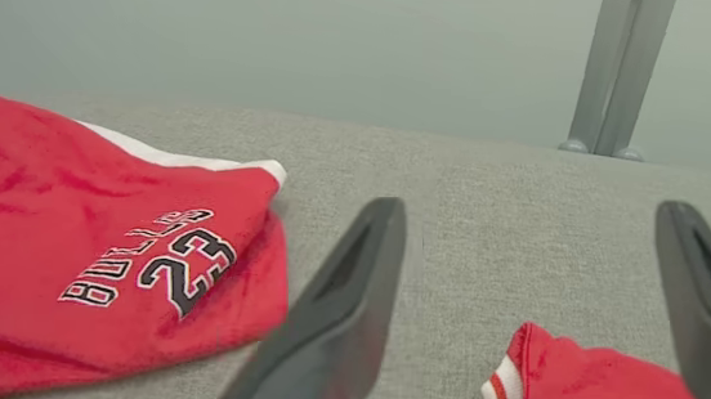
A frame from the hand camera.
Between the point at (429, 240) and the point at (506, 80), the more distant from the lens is the point at (506, 80).
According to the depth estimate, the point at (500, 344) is 25.7 centimetres from the camera.
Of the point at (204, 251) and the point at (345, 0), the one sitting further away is the point at (345, 0).
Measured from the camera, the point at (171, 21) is 73.8 centimetres away.
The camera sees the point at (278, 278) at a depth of 27.9 centimetres.
